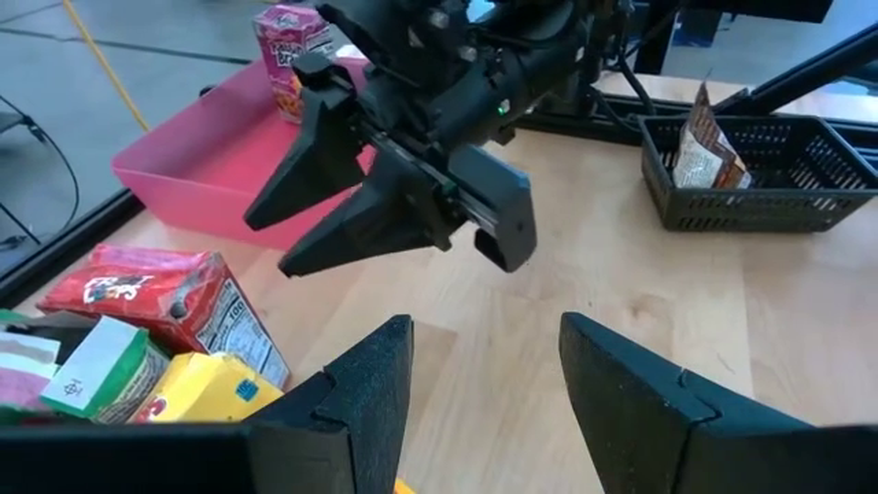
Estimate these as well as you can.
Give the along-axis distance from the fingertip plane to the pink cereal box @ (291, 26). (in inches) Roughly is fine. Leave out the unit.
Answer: 16
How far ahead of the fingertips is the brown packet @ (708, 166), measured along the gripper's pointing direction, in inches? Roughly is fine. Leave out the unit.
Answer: 10
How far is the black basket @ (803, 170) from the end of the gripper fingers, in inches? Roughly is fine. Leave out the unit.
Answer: 17
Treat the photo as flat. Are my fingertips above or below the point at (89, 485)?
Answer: above
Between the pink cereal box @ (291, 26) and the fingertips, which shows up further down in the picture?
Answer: the fingertips
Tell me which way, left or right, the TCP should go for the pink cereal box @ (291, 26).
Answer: left
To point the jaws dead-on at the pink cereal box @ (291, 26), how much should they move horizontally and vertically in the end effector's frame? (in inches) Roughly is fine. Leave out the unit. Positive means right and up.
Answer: (-6, +5)
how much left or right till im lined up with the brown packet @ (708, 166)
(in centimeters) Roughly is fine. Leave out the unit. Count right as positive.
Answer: +19
